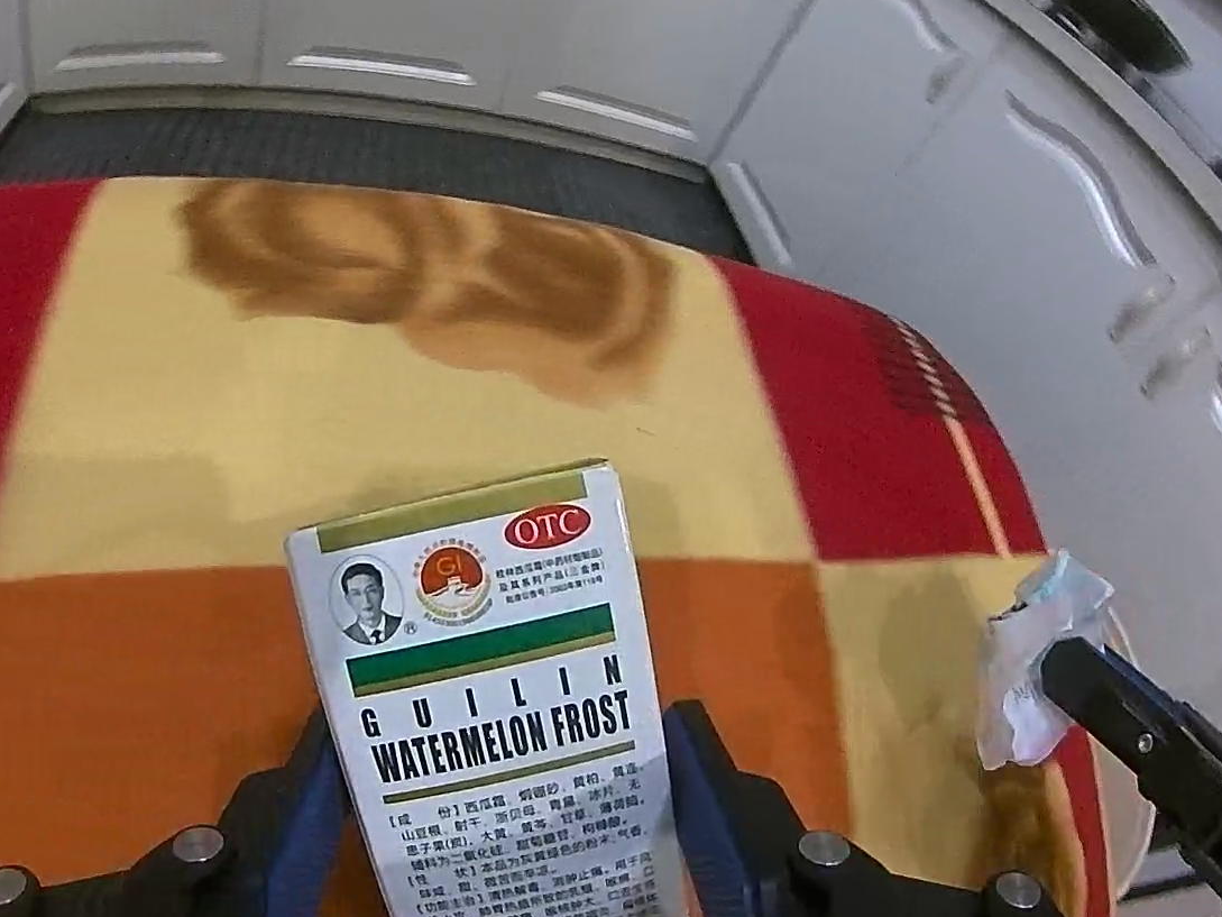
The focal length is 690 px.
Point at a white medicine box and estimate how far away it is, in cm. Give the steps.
Location: (487, 716)
Endpoints: (350, 797), (664, 734)
Apparent span = √((664 − 350)² + (797 − 734)²) = 320 px
Actual span ≈ 5.2 cm
Depth = focal length × actual span ÷ apparent span = 690 × 5.2 ÷ 320 = 11.2 cm
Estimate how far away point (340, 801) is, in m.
0.10
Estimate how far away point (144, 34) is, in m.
0.83
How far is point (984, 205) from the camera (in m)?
0.65
